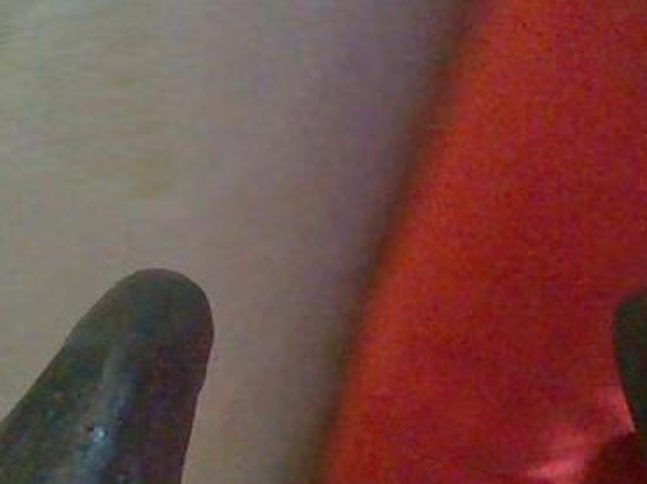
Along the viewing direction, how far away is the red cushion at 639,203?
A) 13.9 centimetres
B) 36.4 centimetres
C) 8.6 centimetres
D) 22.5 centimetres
D

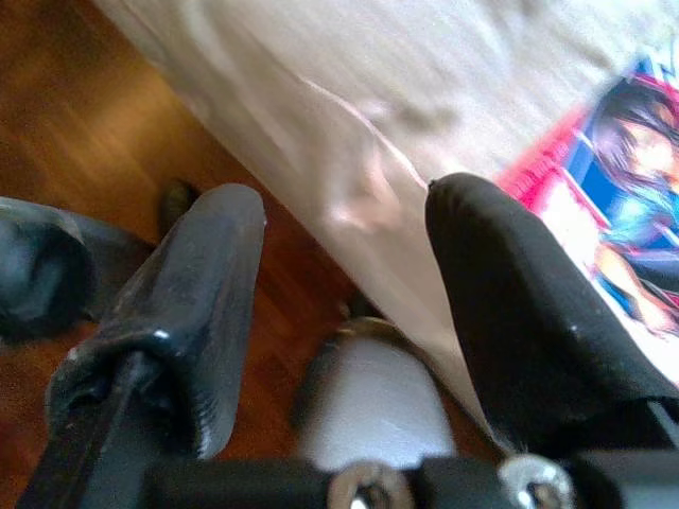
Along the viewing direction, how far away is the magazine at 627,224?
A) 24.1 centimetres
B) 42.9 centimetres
A

